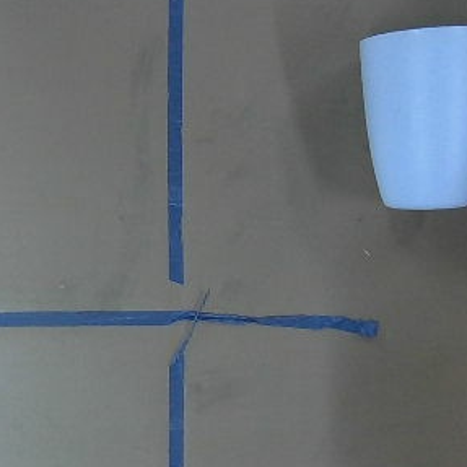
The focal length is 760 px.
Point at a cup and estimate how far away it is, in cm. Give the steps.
Pixel: (425, 116)
Edges: (427, 26), (427, 210)
Apparent size = 210 - 26 = 184 px
Actual size ≈ 10.9 cm
Distance from the camera = focal length * actual size / apparent size = 760 * 10.9 / 184 = 45.0 cm
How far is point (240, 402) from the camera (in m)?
0.51
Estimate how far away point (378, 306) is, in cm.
51.4
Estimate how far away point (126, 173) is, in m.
0.51
